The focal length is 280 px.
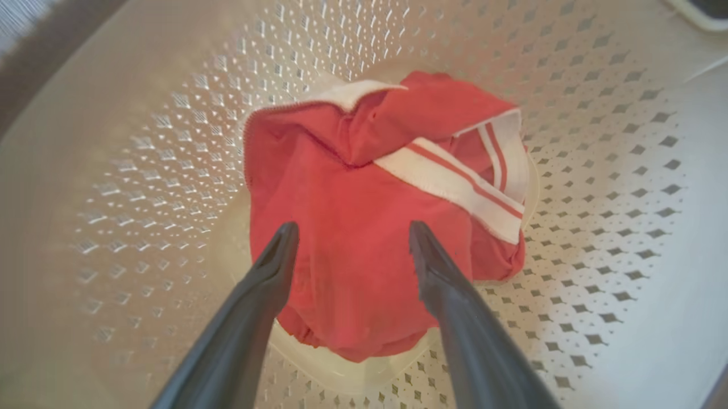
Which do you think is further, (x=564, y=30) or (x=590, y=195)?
(x=590, y=195)

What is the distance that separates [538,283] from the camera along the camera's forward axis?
0.179m

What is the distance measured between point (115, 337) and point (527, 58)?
26.3 cm

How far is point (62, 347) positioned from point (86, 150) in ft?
0.257

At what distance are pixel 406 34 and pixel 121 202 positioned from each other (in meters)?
0.188

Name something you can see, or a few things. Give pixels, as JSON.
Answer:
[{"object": "clothing", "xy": [353, 256]}]

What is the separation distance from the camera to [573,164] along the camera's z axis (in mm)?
182

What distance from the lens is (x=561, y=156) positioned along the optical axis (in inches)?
7.38

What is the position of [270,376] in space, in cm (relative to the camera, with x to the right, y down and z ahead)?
(-6.3, 12.3, 19.0)

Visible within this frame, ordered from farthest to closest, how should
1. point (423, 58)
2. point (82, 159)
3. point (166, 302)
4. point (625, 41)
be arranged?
point (423, 58), point (166, 302), point (625, 41), point (82, 159)

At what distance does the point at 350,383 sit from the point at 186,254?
0.478ft

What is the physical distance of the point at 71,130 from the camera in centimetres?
9.0

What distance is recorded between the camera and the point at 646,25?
113 mm

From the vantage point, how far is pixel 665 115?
0.127 m

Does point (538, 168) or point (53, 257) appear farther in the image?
point (538, 168)

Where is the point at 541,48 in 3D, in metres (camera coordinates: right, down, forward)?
(0.101, -0.084, 0.154)

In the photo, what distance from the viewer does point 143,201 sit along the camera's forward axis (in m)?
0.134

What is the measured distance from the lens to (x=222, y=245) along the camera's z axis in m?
0.203
